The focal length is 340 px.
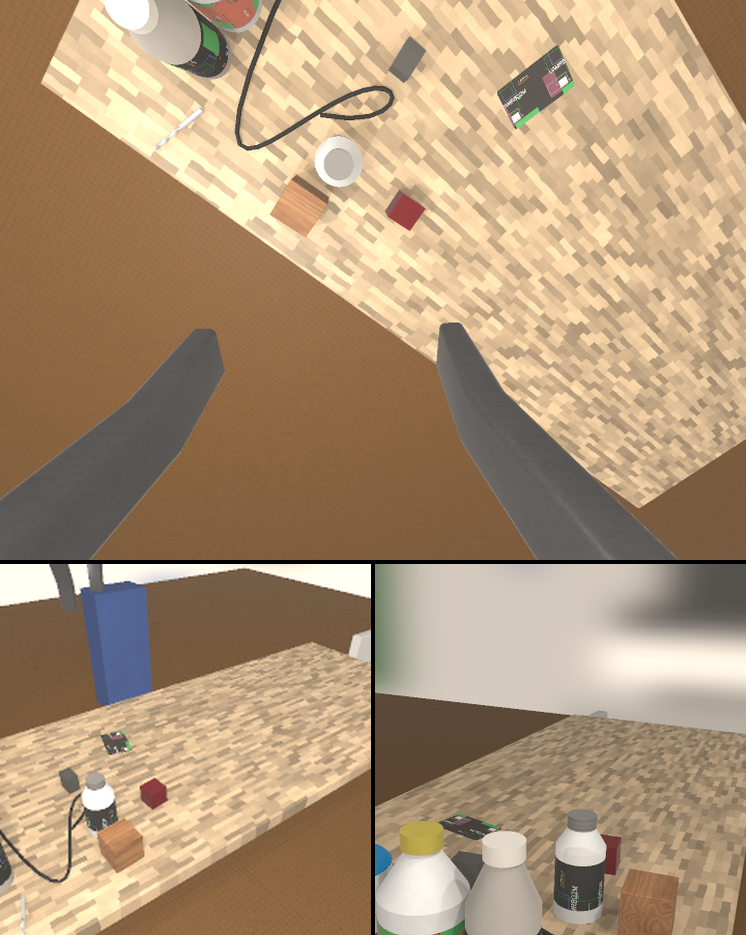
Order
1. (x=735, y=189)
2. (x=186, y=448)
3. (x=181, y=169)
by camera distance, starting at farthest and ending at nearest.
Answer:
(x=186, y=448) > (x=735, y=189) > (x=181, y=169)

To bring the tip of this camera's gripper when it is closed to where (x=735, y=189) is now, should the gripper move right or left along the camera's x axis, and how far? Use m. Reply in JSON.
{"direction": "right", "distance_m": 0.549}

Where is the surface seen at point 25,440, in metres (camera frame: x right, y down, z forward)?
(-1.511, 0.696, 1.488)

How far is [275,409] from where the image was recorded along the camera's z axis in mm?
1534

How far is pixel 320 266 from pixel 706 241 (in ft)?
1.970

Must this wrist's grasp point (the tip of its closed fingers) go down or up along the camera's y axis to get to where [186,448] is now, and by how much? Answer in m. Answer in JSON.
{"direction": "down", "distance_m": 0.758}

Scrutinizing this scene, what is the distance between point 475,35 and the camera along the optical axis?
0.402m

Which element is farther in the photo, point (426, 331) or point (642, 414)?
point (642, 414)

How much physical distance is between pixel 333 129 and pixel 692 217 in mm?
550

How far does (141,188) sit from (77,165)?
7.47 inches

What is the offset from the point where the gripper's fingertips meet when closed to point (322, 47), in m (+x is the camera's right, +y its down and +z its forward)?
(-0.045, -0.289, 0.292)

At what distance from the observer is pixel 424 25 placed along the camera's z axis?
0.394 meters

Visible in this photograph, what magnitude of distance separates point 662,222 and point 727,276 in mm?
175

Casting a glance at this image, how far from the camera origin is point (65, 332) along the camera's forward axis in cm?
130.4

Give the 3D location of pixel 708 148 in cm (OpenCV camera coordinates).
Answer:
(47.0, -18.3, 47.9)

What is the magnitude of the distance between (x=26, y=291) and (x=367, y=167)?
4.830 ft

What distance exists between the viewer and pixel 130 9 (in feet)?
0.797

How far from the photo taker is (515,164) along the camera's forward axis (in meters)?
0.465

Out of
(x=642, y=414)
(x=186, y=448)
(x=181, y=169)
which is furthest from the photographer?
(x=186, y=448)

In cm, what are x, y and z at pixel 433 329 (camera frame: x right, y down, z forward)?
(9.7, 8.0, 55.9)

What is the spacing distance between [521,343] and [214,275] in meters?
1.085

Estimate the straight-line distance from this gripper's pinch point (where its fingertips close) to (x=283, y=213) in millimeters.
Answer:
343

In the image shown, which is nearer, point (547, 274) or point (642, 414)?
point (547, 274)

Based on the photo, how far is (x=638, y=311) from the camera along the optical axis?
57.9cm

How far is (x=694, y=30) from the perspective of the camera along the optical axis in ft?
3.531

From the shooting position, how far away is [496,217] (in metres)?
0.493
